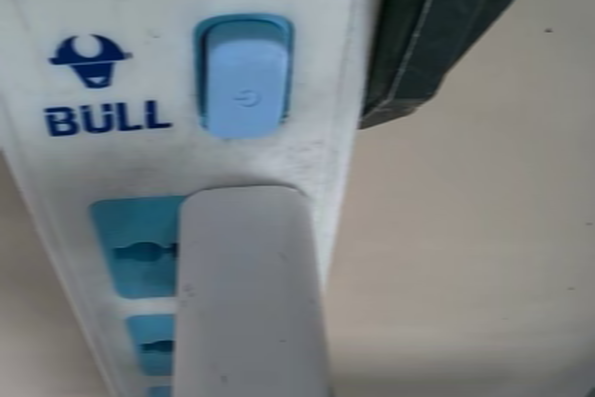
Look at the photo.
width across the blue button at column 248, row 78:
0.010 m
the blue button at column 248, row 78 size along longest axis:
0.016 m
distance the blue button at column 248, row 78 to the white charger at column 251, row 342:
0.034 m
